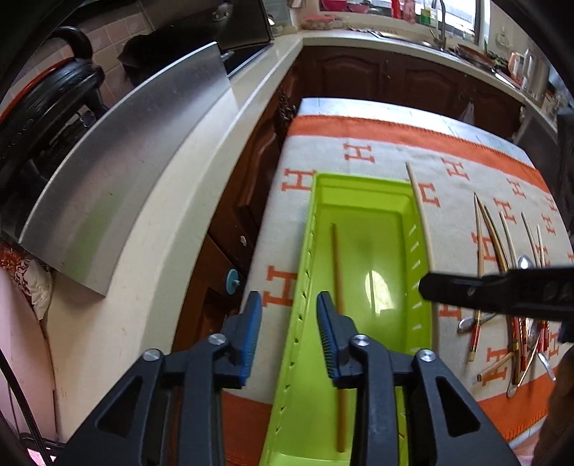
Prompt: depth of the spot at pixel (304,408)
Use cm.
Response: The depth is 15.6 centimetres.

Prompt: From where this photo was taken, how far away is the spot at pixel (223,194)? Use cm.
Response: The depth is 25.6 centimetres.

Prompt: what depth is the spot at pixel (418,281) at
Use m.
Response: Roughly 0.177 metres from the viewpoint.

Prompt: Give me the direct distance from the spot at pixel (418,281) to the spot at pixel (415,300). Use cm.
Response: ~1.8 centimetres

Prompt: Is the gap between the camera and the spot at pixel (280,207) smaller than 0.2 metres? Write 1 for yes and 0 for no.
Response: 0

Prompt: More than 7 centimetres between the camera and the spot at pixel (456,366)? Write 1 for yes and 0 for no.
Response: 1

